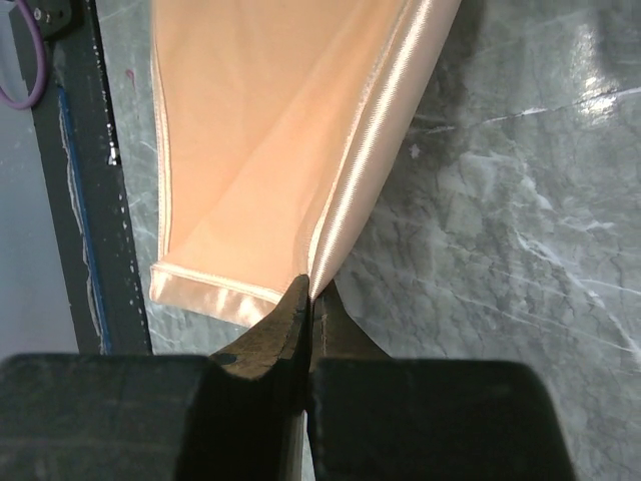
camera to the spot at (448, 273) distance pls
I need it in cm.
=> About 20.5 cm.
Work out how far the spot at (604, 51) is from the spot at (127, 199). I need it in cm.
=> About 33.8 cm.
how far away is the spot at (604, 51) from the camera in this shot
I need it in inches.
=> About 6.3 in.
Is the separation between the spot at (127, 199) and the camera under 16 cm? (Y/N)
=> N.
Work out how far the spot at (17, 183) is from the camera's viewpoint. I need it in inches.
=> About 16.7 in.
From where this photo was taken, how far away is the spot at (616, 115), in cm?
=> About 16.1 cm.
